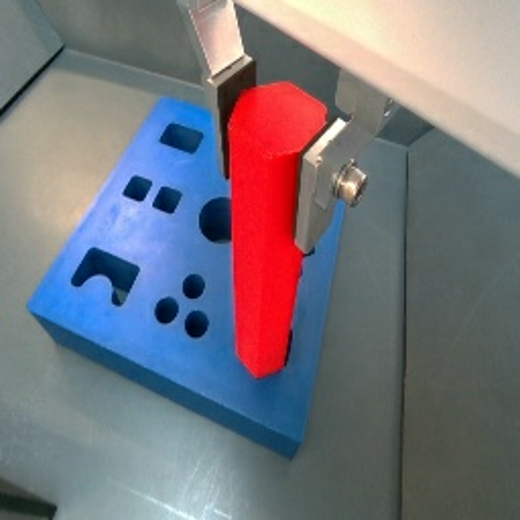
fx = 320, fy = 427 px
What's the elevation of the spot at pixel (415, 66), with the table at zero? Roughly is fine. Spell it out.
twenty-four centimetres
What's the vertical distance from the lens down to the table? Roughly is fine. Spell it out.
twenty-eight centimetres
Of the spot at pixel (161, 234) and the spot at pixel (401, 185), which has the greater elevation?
the spot at pixel (161, 234)
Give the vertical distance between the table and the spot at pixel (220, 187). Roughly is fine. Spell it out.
five centimetres
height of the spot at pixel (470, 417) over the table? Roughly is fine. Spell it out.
five centimetres
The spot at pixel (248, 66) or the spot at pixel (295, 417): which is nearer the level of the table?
the spot at pixel (295, 417)
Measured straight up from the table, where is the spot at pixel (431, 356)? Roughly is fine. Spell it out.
three centimetres
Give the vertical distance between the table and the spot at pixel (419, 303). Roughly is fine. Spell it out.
two centimetres
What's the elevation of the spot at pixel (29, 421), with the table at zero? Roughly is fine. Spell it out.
zero centimetres
